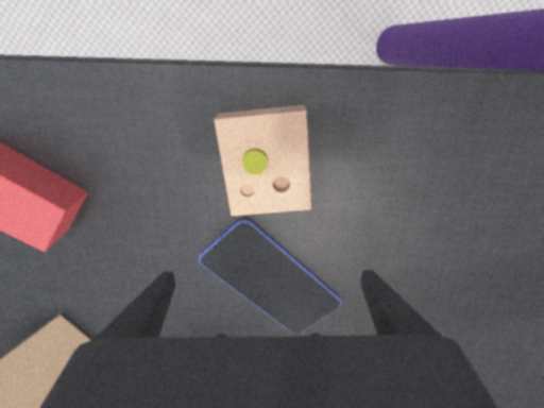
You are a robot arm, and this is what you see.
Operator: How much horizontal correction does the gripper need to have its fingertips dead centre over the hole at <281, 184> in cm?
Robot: 1 cm
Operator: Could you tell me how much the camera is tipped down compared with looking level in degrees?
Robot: 63 deg
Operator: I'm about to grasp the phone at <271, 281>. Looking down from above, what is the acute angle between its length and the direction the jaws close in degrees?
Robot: 46 deg
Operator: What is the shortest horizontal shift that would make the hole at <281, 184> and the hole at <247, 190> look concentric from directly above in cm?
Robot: 3 cm
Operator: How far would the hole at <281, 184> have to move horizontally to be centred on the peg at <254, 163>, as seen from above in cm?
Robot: 3 cm
